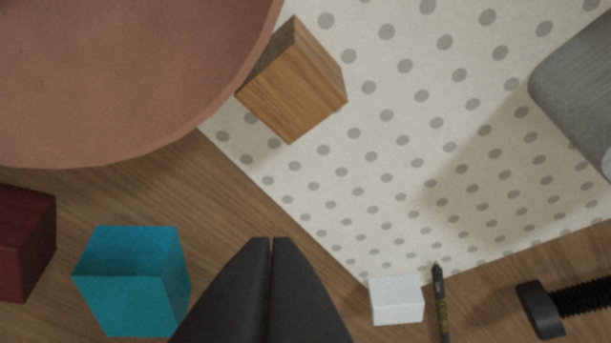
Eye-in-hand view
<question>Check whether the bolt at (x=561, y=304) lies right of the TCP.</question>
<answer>Yep</answer>
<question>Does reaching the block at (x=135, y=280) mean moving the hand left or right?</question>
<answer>Left</answer>
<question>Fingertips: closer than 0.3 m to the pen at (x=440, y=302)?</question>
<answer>Yep</answer>
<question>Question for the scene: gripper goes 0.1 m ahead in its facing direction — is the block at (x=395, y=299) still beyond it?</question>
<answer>Nope</answer>
